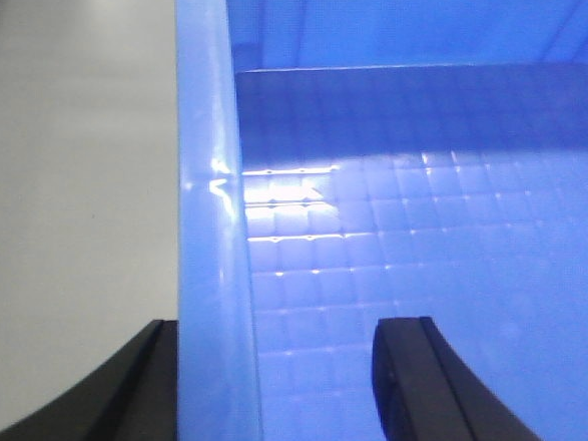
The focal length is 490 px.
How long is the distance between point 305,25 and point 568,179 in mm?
198

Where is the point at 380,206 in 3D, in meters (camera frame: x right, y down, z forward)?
(0.052, -0.008, 0.295)

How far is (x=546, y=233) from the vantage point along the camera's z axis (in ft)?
0.973

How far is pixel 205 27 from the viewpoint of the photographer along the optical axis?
180 millimetres

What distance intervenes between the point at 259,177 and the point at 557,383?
7.75 inches

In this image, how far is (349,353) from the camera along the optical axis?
25.9cm

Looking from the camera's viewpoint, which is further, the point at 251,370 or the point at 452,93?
the point at 452,93

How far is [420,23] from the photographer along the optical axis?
0.317 metres

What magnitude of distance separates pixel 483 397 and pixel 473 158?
0.261 meters

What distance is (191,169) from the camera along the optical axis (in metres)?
0.149

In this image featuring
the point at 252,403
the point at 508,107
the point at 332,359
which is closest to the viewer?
the point at 252,403

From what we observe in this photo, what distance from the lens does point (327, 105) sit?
32.9 centimetres

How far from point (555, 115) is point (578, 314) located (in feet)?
0.471

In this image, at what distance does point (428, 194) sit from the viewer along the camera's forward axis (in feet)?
0.997

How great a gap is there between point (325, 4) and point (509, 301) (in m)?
0.203

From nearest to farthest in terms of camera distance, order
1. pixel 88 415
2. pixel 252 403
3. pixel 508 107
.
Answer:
pixel 88 415 → pixel 252 403 → pixel 508 107

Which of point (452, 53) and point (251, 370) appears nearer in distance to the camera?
point (251, 370)

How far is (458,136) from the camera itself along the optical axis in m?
0.334

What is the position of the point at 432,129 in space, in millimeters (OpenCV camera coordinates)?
(94, -61, 334)

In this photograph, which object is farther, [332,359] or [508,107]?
[508,107]

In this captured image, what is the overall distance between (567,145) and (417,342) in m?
0.297

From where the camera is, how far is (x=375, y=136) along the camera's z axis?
32.3 centimetres

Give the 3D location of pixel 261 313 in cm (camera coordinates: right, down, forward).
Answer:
(-1.7, 5.1, 27.1)
